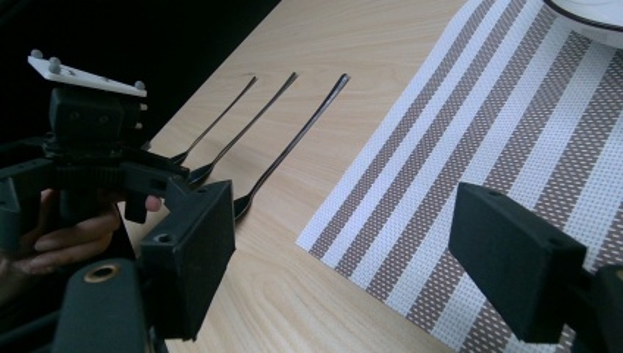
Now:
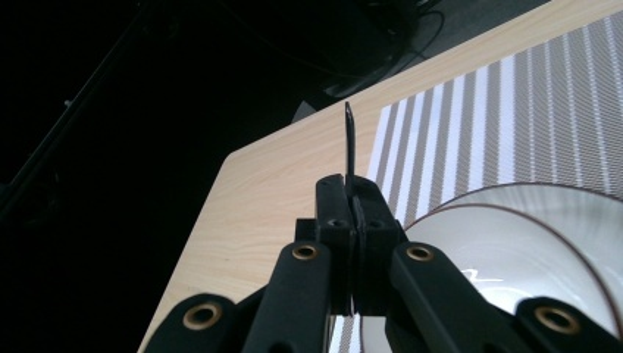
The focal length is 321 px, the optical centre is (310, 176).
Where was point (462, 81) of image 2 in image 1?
out of view
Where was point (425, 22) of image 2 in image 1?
out of view
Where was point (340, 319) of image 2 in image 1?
[459, 24]
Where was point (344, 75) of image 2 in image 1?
out of view
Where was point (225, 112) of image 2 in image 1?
out of view
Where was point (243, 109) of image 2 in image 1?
out of view
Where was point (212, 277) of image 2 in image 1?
[272, 50]
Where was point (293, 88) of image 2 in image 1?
out of view
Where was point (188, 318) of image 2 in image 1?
on the gripper
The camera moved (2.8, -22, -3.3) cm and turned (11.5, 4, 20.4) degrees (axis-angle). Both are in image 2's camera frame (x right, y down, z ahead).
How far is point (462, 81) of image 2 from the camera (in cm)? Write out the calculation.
In image 1: out of view, so can't triangulate
Depth ≈ 32.3 cm
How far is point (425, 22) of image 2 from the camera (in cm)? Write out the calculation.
In image 1: out of view, so can't triangulate
Depth ≈ 160.5 cm
